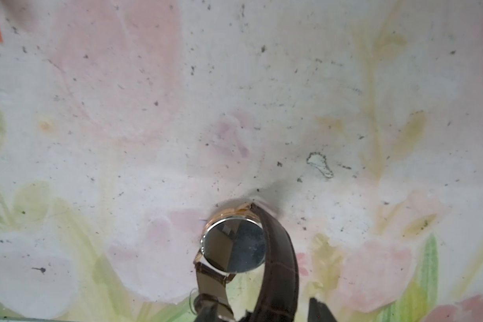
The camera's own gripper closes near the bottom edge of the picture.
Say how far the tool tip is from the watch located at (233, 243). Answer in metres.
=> 0.059
